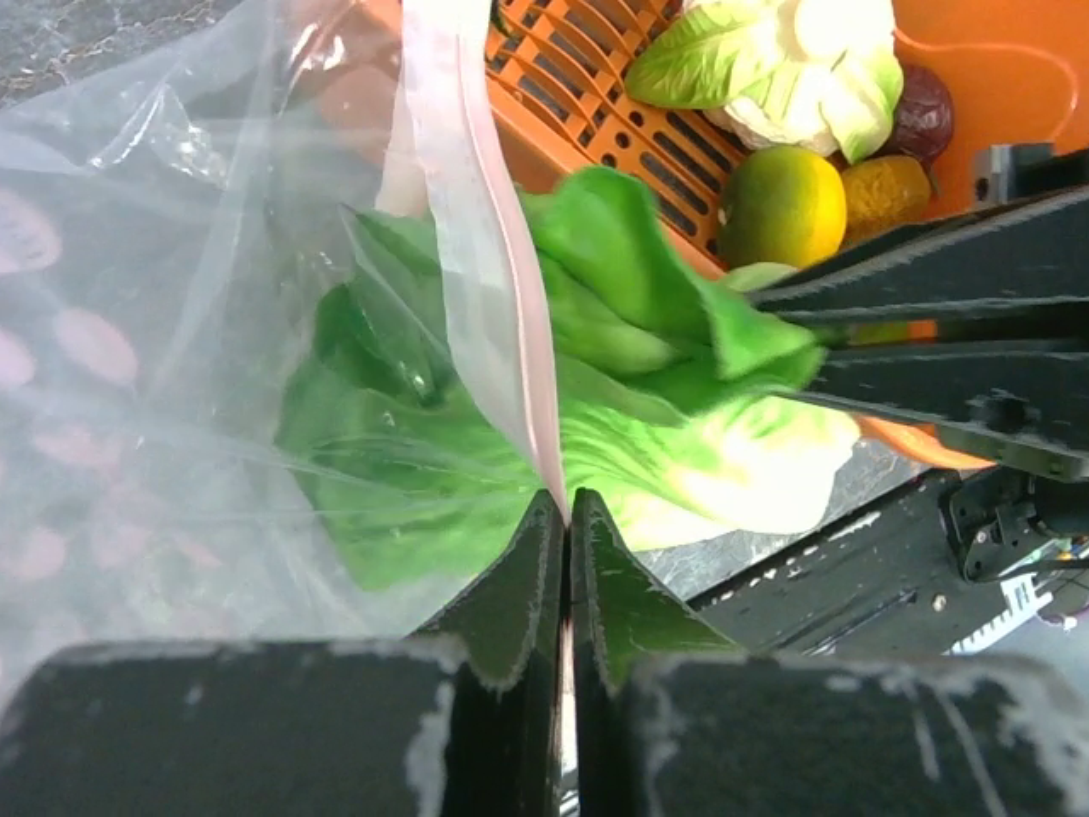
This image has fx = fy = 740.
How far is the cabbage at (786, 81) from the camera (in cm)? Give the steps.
Physical size ≈ 14.3 cm
Opposite edges: (627, 81), (902, 81)
Size in pixels = 902 − 627 = 275 px
Distance from the camera = focal length × physical size / size in pixels = 740 × 14.3 / 275 = 38.5 cm
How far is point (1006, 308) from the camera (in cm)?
13.4
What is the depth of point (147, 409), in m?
0.33
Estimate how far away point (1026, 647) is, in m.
0.54
